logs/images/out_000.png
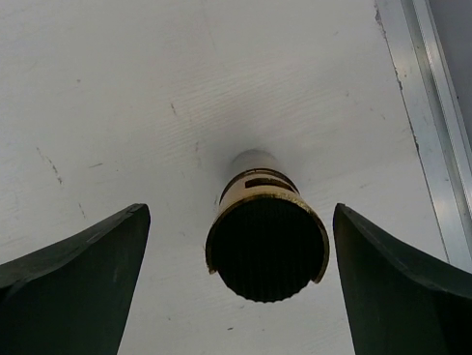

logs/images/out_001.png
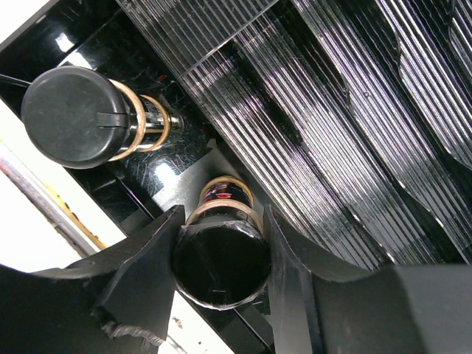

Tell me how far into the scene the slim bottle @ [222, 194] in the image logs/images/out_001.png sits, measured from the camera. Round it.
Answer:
around 17 cm
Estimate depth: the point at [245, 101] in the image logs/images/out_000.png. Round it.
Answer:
around 29 cm
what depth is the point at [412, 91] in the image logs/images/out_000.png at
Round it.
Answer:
around 30 cm
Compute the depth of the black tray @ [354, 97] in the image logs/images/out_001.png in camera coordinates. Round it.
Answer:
around 21 cm
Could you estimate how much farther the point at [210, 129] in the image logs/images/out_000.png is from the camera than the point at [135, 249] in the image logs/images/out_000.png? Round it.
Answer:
around 16 cm
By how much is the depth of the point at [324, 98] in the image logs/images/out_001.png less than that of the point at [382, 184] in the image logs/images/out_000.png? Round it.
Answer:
9 cm
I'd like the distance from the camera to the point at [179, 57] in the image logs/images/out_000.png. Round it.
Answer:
around 29 cm
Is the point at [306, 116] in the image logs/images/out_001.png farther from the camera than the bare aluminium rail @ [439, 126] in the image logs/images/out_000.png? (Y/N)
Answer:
N
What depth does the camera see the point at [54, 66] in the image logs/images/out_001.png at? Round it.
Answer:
around 20 cm
